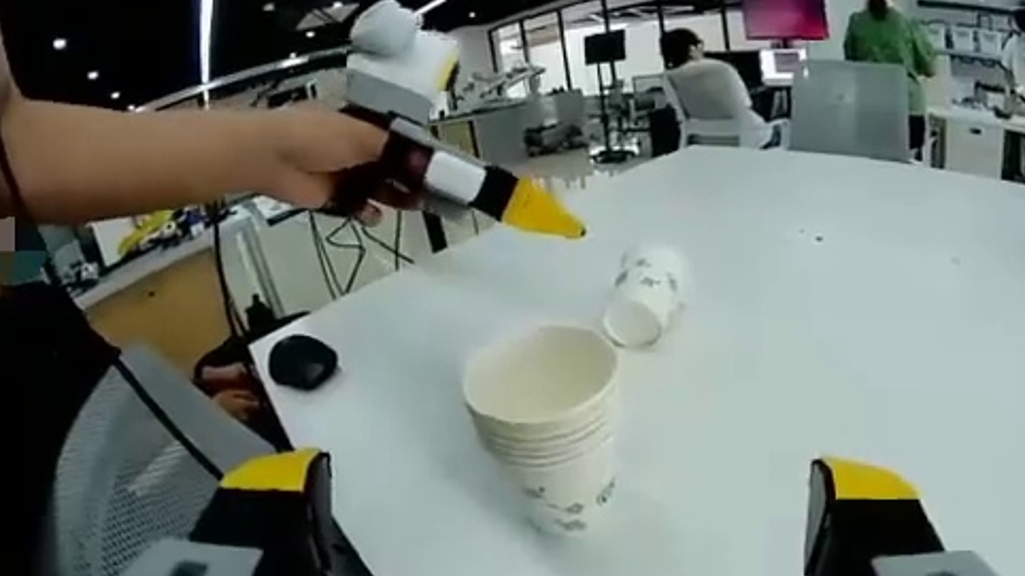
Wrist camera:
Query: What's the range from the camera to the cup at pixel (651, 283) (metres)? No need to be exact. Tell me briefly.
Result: The distance from the camera to the cup at pixel (651, 283) is 0.38 metres.
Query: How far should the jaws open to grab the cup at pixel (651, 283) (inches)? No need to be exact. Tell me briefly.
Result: The true width of the cup at pixel (651, 283) is 2 inches.
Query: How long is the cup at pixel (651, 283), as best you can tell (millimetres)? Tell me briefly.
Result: Lengthwise, the cup at pixel (651, 283) comes in at around 96 millimetres.
